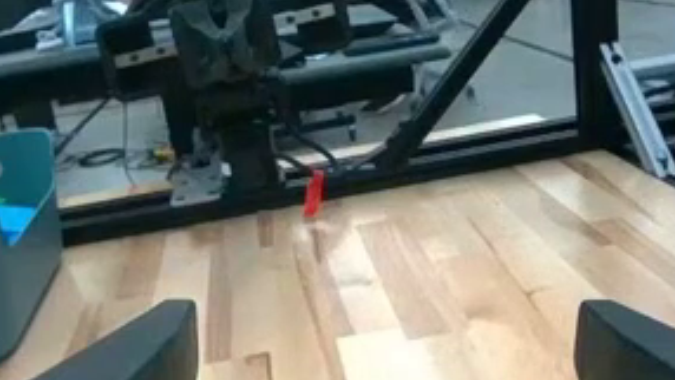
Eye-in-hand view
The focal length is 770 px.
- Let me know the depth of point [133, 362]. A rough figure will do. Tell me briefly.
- Approximately 8cm.
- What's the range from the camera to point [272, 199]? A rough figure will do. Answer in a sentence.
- I'd say 78cm.
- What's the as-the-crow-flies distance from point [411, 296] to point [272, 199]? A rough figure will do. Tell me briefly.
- roughly 27cm
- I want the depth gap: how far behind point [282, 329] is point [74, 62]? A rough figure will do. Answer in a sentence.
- I'd say 58cm.
